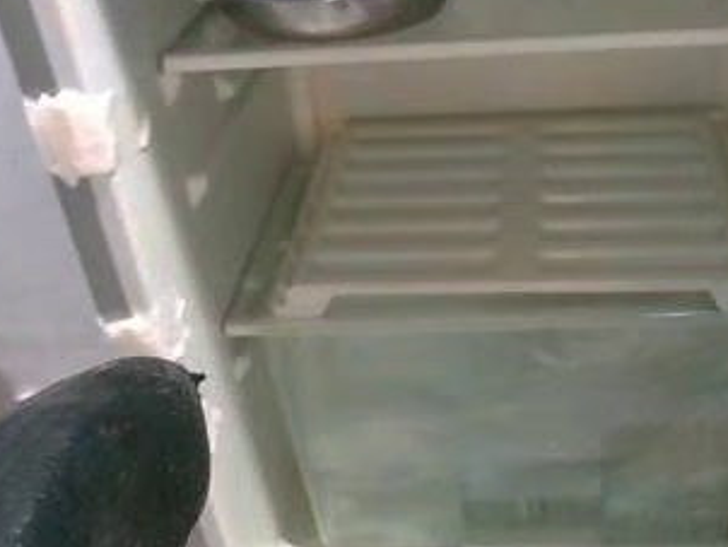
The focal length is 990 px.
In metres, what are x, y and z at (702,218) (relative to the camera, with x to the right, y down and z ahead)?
(0.220, -0.036, 0.629)

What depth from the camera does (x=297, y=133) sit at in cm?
81.9

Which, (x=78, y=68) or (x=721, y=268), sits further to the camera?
(x=721, y=268)

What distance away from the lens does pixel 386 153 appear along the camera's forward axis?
0.772 metres

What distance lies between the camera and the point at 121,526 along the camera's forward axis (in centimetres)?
8.0

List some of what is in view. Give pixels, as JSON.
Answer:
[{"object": "glass crisper drawer", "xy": [531, 430]}]

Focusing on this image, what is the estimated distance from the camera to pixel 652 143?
0.725 meters

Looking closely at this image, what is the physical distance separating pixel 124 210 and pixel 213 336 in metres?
0.133

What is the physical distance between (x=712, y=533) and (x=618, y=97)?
0.347 metres

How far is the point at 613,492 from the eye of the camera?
69.1 cm

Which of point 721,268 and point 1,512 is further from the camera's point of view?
point 721,268

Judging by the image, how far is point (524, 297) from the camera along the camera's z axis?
0.608 meters

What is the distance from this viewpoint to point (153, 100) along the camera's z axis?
539 millimetres

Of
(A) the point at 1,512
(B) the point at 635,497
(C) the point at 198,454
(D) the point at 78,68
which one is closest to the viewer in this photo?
(A) the point at 1,512

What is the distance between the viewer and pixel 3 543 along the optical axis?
64 mm

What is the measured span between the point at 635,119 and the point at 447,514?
33.7 centimetres

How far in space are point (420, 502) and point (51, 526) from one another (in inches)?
26.50

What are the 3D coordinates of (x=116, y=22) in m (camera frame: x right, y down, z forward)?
(-0.120, -0.121, 0.502)
